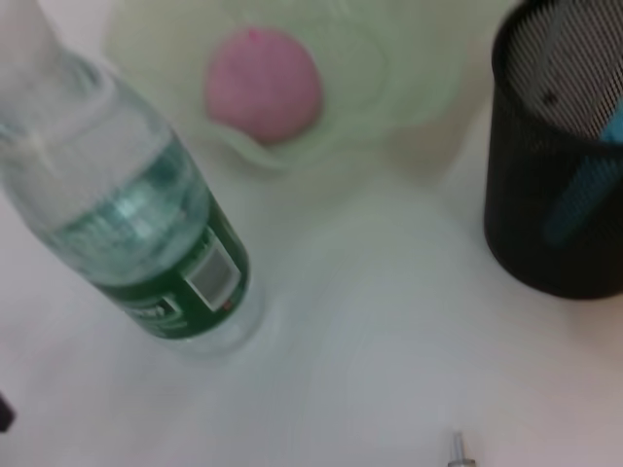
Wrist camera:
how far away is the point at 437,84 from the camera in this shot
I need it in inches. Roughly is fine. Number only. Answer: 13
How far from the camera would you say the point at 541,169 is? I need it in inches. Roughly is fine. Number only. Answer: 8
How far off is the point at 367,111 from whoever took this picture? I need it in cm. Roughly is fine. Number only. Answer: 34
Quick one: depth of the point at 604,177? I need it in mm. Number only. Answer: 191
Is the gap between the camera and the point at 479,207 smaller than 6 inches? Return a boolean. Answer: false
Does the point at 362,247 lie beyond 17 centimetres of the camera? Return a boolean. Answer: true
